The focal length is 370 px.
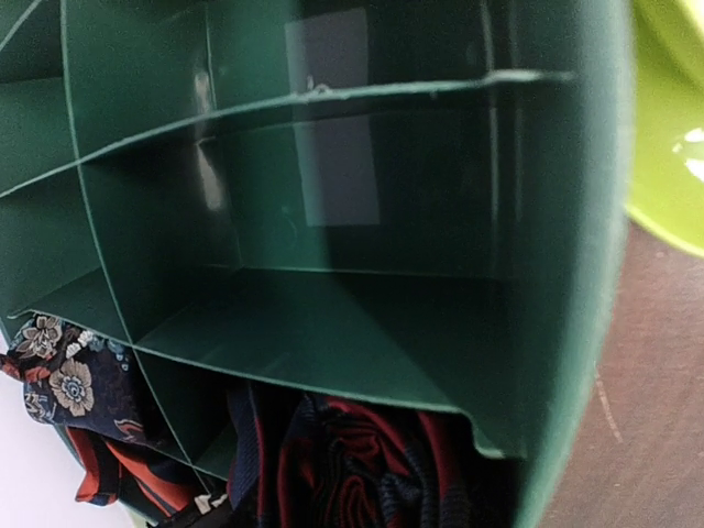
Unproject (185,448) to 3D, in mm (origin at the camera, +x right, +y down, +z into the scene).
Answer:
(-62, 61, 111)

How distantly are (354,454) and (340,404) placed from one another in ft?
0.042

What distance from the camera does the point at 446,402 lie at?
72 mm

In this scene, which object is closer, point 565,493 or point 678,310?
point 678,310

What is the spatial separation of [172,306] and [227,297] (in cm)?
2.0

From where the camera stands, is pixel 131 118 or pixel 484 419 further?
pixel 131 118

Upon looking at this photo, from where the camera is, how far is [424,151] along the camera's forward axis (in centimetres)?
11.2

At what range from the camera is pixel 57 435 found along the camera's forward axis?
0.747 feet

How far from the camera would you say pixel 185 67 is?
0.110 metres

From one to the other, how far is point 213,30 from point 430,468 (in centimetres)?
16.0

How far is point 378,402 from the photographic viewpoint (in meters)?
0.076

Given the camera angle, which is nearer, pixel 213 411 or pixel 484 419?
pixel 484 419

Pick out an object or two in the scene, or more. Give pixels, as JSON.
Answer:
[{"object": "floral tie", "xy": [67, 381]}, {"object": "striped tie", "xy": [363, 462]}]

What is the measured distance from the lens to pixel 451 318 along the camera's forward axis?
0.103 metres

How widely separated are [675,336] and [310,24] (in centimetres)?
18.0

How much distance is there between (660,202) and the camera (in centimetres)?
8.6

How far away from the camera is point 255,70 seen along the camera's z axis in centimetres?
12.0

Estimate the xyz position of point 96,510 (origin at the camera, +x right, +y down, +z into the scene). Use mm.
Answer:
(-260, 231, 247)
